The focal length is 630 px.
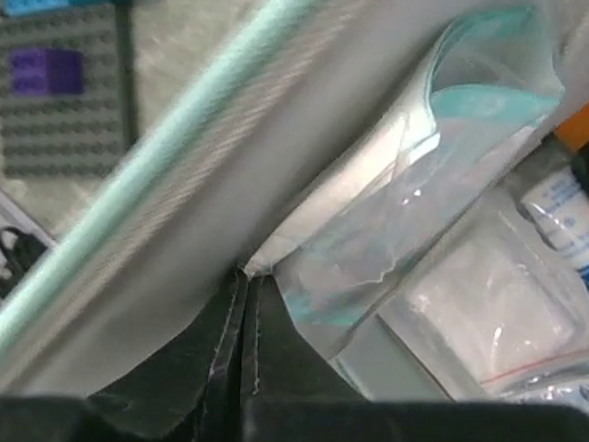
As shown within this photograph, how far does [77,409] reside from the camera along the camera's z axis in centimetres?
3.5

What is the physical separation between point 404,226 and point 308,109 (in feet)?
0.162

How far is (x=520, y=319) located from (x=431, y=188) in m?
0.254

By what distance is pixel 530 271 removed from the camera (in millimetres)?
349

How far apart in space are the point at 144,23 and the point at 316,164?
1.227 feet

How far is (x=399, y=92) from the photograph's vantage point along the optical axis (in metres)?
0.114

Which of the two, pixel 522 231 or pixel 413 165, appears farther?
pixel 522 231

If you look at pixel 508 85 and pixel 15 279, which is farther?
pixel 15 279

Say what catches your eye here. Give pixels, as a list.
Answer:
- clear plastic bag (420,168)

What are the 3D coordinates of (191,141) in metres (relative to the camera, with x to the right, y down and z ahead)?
(-0.014, -0.011, 0.087)

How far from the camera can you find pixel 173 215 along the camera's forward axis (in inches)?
3.78

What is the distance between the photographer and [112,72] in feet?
1.447

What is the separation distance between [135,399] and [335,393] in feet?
0.080

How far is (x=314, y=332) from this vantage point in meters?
0.161

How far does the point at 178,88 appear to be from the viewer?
448mm

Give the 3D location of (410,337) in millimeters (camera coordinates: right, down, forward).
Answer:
(70, 71, 388)

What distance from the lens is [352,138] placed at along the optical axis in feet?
0.396

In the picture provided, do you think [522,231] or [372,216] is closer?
[372,216]
